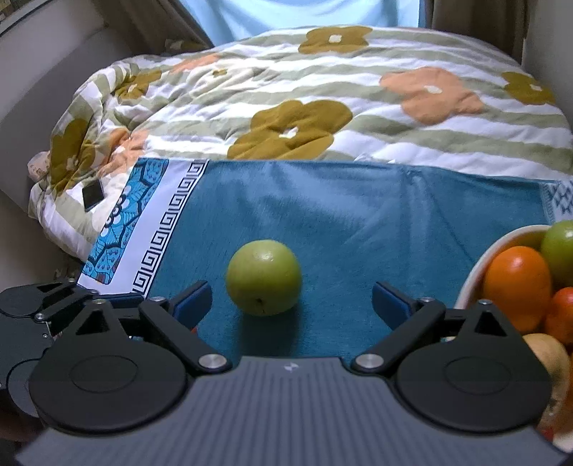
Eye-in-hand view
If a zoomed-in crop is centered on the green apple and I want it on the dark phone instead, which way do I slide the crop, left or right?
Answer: left
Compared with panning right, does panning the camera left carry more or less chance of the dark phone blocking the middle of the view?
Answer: more
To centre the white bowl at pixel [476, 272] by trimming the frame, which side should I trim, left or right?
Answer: left
